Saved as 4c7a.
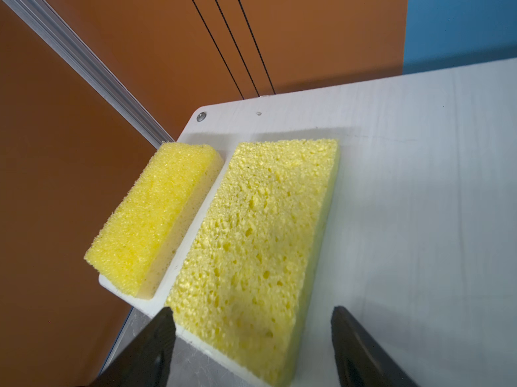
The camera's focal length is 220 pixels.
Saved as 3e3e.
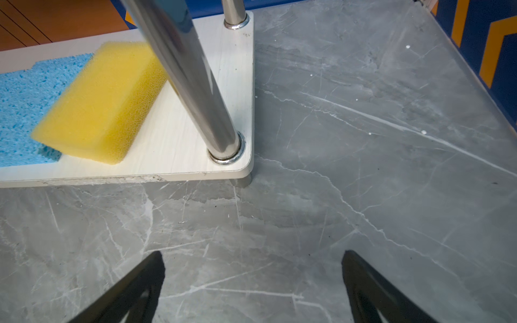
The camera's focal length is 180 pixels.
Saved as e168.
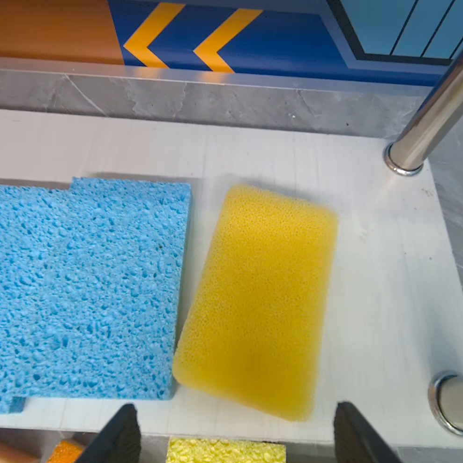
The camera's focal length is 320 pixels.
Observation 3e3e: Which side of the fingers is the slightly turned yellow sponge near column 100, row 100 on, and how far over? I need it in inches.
left 4.8 inches
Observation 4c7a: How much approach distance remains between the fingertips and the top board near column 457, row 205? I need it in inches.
about 1.1 inches
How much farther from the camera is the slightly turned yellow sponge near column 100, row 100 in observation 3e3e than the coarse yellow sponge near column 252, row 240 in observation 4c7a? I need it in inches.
0.9 inches
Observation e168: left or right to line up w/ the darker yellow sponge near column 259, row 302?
right
